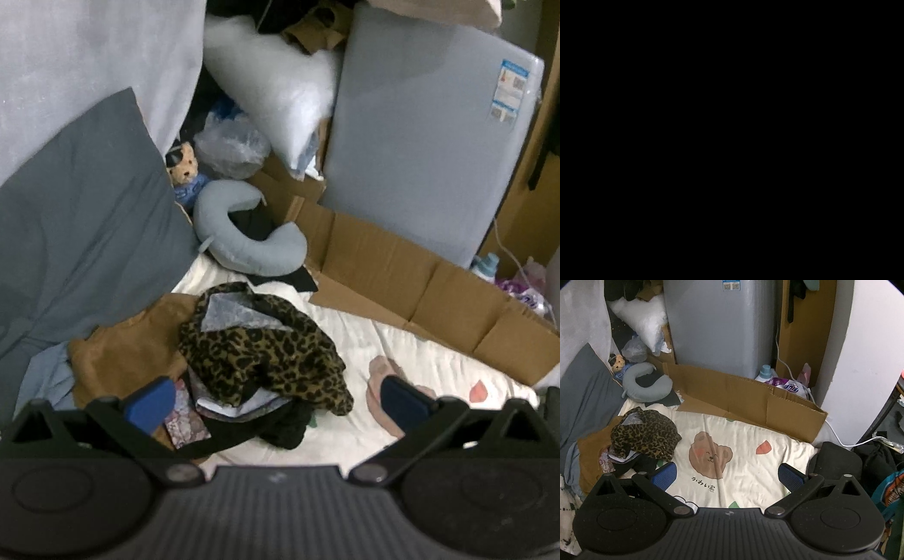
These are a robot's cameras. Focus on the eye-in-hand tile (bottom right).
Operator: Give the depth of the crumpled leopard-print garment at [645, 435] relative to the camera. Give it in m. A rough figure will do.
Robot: Close to 0.57m.
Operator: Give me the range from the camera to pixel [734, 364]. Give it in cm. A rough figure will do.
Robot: 68cm or so.
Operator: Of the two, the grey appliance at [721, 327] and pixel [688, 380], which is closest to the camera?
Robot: The grey appliance at [721, 327] is closer.
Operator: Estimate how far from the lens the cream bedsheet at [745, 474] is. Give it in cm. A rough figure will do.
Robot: Approximately 60cm.
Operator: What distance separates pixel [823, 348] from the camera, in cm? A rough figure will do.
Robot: Depth: 64cm.
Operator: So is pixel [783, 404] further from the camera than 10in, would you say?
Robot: Yes
